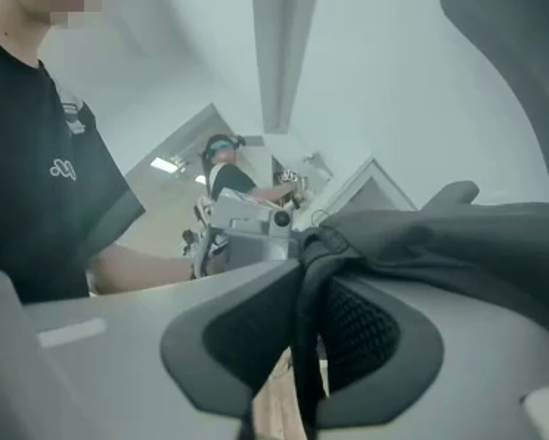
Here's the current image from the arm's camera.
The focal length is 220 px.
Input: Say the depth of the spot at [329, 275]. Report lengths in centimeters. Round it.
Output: Looks like 10cm.
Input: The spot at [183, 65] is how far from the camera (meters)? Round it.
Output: Somewhere near 2.16m.
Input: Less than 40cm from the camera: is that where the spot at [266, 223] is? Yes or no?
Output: Yes.
